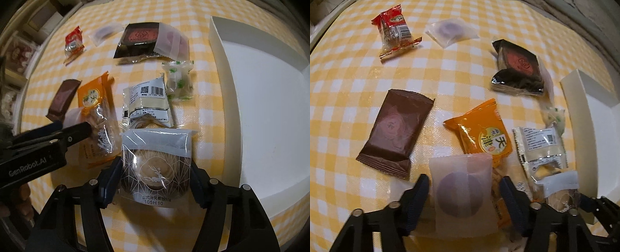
i need the depth for the point at 363,168

roughly 10.1 centimeters

Estimate, in the real 3D scene, the distance from the red wrapper located at 394,30 to the orange packet located at 481,131.

roughly 16.2 centimeters

Next: the red wrapper located at 394,30 or the purple pastry located at 461,187, which is closer to the camera?

the purple pastry

Is the camera closer to the red cake located at 520,71 than to the brown packet located at 394,133?

no

From this vantage point, how far off is the orange packet located at 481,131?

roughly 12.3 centimeters

Estimate the camera's range to the point at 576,104.

roughly 15.6 centimeters

Now find how far the purple pastry located at 461,187 is from the brown packet located at 394,133.

roughly 7.3 centimeters

how far away is the point at 476,40 from the camera in this shot

roughly 17.9 centimeters

